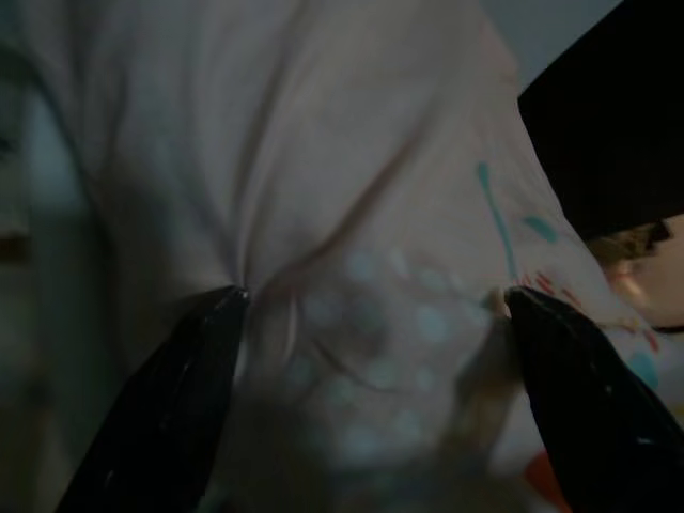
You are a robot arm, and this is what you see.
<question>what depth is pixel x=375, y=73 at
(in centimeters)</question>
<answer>12.6</answer>
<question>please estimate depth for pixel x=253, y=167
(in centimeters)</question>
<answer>10.8</answer>
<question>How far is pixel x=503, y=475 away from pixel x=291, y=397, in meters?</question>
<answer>0.054</answer>
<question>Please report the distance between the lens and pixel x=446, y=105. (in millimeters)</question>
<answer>138</answer>
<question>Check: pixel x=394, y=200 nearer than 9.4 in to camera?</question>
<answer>Yes</answer>
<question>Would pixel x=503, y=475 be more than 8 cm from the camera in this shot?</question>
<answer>Yes</answer>
